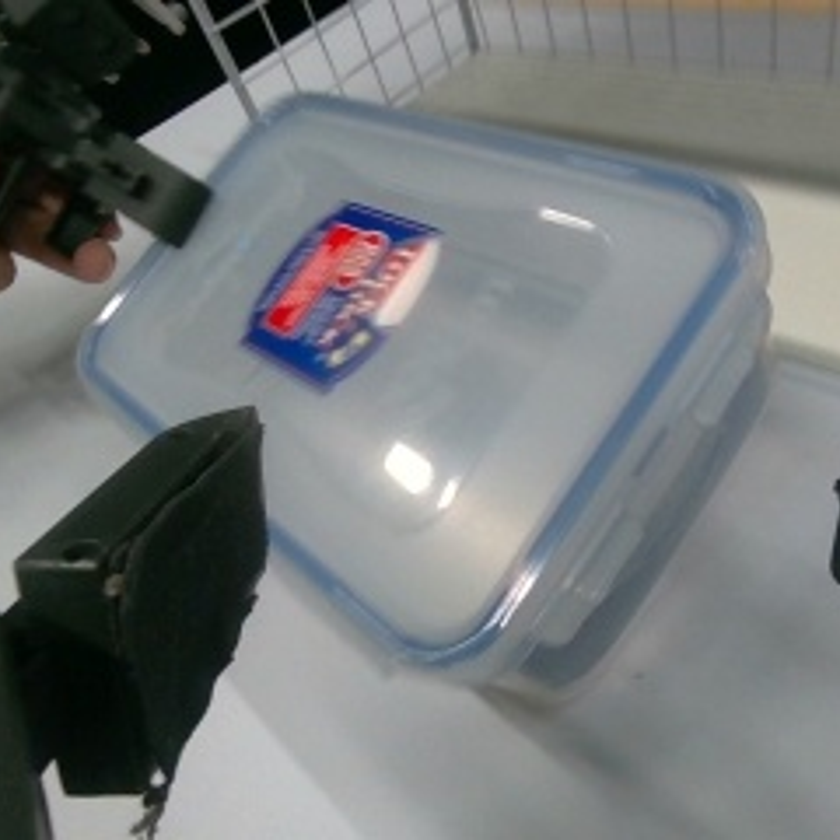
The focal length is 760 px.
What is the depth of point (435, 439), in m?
0.182
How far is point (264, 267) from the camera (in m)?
0.234
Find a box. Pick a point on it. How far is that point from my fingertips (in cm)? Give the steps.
Where the fingertips would meet: at (534, 463), depth: about 11.2 cm
Box: at (467, 292), depth: about 20.0 cm
Forward = object depth - fingertip depth = 20.0 - 11.2 = 8.8 cm
Right of the fingertips: about -1.1 cm
Down from the fingertips: about -4.0 cm
Distance = sqrt(forward^2 + right^2 + down^2) = sqrt(8.8^2 + (-1.1)^2 + (-4.0)^2) = 9.7 cm
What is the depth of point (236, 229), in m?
0.247
